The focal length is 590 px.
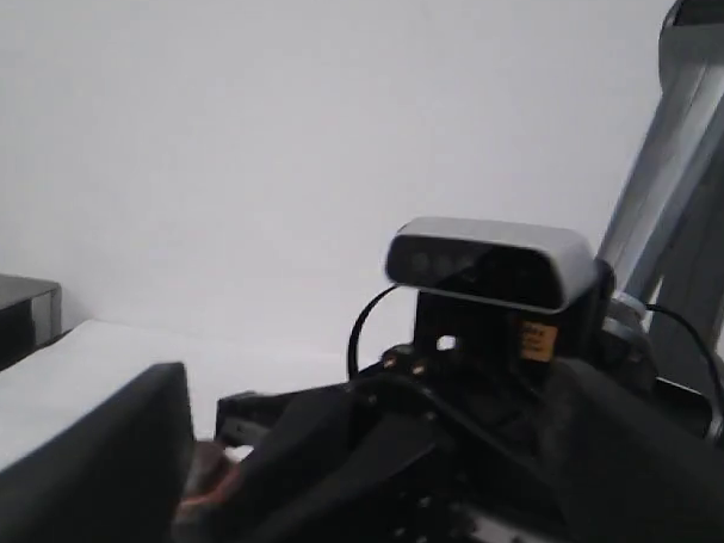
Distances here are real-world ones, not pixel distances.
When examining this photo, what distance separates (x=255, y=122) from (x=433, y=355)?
2.121 ft

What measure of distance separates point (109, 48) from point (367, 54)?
1.199ft

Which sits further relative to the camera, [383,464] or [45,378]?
[45,378]

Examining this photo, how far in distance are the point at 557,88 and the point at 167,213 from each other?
0.563m

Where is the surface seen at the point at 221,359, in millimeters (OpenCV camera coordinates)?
(-195, 122, 822)

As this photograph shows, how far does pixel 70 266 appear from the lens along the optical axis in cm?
90.8

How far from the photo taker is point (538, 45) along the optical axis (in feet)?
2.381

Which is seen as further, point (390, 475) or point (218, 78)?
point (218, 78)

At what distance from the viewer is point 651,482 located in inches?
3.01

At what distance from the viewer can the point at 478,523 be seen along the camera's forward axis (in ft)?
0.613

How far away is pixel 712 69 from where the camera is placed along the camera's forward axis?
0.384 metres

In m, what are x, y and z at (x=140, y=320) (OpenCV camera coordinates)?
(-0.340, 0.074, 0.910)

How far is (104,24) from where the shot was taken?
80.6cm

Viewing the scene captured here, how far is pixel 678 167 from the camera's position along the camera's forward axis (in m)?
0.368

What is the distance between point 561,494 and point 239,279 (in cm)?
79.1

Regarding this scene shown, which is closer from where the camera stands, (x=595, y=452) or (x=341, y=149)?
(x=595, y=452)

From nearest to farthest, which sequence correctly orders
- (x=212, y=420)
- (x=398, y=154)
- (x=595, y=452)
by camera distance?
(x=595, y=452), (x=212, y=420), (x=398, y=154)

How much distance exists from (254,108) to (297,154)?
86mm

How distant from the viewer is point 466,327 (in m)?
0.231

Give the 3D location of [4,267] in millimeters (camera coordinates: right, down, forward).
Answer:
(-558, -6, 927)

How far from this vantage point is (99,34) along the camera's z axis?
2.658 ft

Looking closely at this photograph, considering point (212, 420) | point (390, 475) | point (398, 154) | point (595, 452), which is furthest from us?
point (398, 154)

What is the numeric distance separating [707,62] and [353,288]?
53.7 centimetres
